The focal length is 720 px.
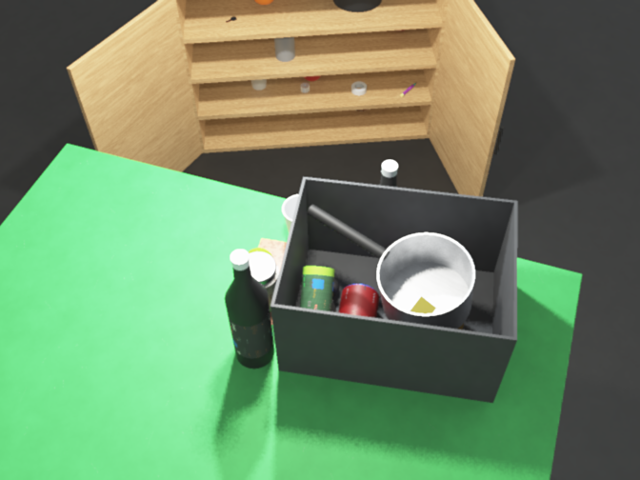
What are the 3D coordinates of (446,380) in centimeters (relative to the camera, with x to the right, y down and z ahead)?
(22.4, 24.9, 129.0)

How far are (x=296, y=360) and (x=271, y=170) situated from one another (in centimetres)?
137.7

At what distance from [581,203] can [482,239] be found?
3.993 feet

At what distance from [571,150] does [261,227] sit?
59.76 inches

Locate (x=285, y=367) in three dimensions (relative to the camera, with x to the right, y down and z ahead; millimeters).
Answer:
(-65, 238, 1355)

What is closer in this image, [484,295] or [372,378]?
[372,378]

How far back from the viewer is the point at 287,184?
257.2 cm

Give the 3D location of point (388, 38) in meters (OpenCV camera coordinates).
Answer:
(0.238, -0.704, 2.537)

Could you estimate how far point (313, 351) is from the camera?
129.2cm

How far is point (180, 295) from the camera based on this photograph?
148.2 centimetres

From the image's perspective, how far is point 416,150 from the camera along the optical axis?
2.671m

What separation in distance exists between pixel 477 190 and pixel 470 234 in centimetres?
96.6

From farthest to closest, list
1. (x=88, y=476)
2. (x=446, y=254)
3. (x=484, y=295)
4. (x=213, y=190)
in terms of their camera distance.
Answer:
(x=213, y=190), (x=484, y=295), (x=446, y=254), (x=88, y=476)

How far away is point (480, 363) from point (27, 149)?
2.095m

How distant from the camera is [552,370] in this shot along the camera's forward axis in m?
1.366

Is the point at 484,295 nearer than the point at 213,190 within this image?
Yes

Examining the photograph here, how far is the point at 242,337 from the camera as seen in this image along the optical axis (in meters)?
1.289

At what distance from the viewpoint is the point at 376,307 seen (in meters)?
1.395

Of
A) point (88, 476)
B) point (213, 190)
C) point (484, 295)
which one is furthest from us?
point (213, 190)

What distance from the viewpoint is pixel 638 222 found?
2439mm

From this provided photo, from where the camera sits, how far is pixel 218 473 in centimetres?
124.7

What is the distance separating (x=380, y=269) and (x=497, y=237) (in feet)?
0.874
